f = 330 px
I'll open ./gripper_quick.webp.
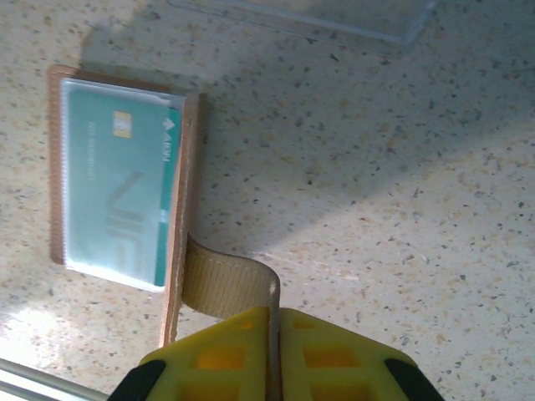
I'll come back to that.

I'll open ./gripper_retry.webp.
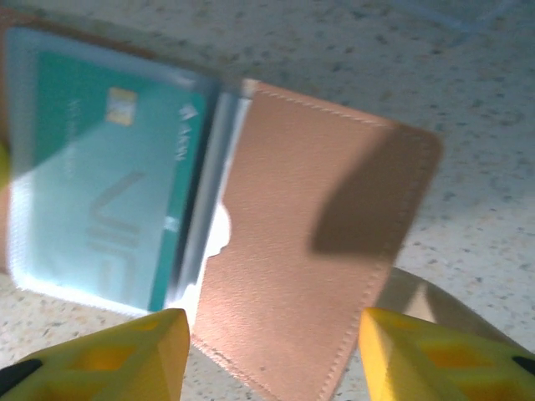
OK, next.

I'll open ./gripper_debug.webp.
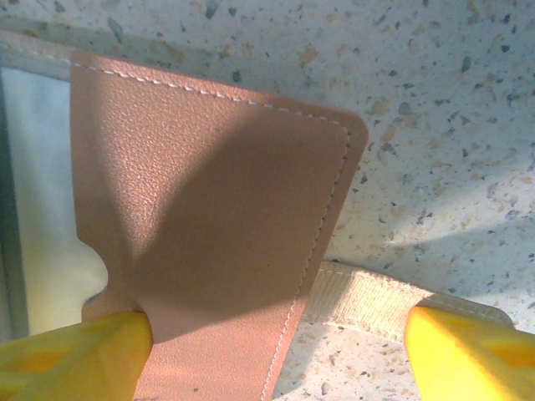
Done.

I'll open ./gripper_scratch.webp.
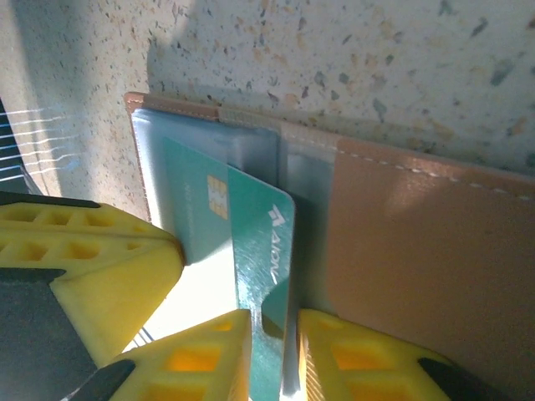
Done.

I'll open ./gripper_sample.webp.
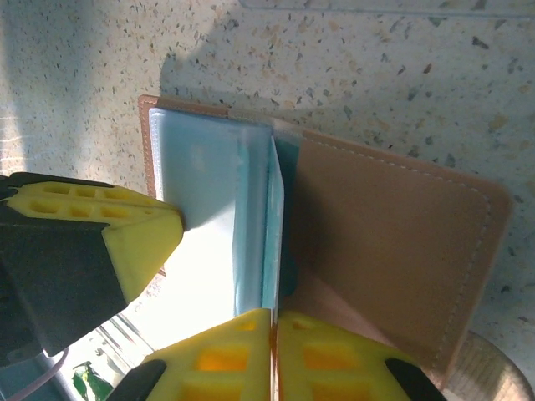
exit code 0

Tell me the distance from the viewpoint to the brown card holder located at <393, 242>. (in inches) Approximately 3.8 inches.
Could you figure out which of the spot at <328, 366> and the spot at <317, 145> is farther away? The spot at <317, 145>.
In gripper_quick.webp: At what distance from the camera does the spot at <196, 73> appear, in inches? Approximately 5.8 inches.
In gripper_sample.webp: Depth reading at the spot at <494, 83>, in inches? Approximately 3.0 inches.
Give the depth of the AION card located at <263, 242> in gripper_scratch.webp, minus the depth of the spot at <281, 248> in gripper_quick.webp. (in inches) -3.2 inches.
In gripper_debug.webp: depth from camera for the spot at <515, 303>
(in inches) Approximately 4.1 inches.
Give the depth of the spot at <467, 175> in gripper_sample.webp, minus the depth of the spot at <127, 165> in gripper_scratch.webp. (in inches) -3.4 inches.
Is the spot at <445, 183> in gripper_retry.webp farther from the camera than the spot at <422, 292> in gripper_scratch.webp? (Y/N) Y.
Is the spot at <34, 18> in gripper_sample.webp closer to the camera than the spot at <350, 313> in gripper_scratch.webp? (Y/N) N.
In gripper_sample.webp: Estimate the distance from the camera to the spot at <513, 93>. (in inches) Approximately 3.0 inches.
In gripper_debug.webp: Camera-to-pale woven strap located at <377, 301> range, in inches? Approximately 3.7 inches.
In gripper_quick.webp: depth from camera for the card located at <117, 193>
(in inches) Approximately 6.0 inches.
